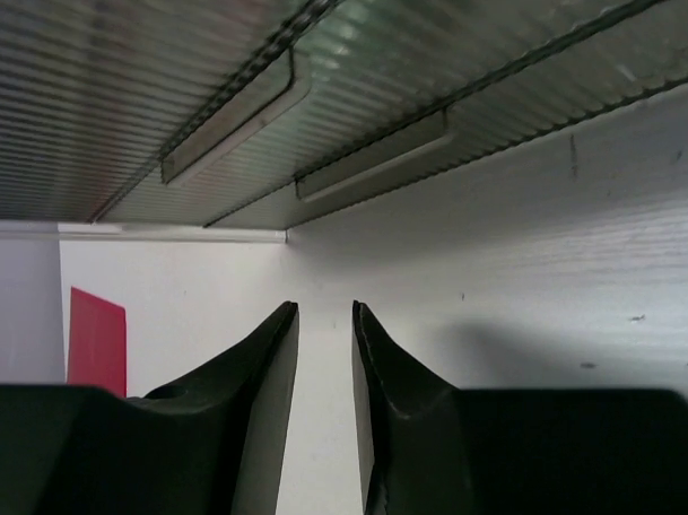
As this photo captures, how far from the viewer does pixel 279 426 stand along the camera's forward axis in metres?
0.113

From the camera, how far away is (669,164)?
0.416ft

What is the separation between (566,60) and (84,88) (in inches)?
4.21

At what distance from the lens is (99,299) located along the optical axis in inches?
24.18

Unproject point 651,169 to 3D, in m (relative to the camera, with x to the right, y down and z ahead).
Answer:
(0.091, -0.026, 0.130)

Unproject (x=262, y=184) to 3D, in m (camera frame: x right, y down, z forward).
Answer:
(-0.031, -0.028, 0.171)

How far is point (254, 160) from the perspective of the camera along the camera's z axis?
143 millimetres

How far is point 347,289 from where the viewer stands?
0.230 metres

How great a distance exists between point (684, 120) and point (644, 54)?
0.033 meters

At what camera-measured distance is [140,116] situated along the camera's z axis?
10.4 cm

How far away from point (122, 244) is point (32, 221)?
380 millimetres

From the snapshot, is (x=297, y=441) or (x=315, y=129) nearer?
(x=315, y=129)

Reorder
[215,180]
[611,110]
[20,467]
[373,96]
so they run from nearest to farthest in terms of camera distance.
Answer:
1. [20,467]
2. [373,96]
3. [611,110]
4. [215,180]

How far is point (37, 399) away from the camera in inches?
1.31

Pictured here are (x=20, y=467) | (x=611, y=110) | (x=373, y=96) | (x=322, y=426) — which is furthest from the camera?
(x=322, y=426)

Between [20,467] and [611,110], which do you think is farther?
[611,110]

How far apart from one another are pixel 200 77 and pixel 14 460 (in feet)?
0.264

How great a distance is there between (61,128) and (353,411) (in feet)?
0.590

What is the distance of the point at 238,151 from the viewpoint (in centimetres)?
13.4

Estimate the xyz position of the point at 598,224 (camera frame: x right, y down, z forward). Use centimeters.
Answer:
(8.1, -1.1, 14.1)

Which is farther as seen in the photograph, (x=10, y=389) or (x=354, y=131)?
(x=354, y=131)

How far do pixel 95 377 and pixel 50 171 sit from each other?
0.608m

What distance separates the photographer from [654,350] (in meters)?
0.129
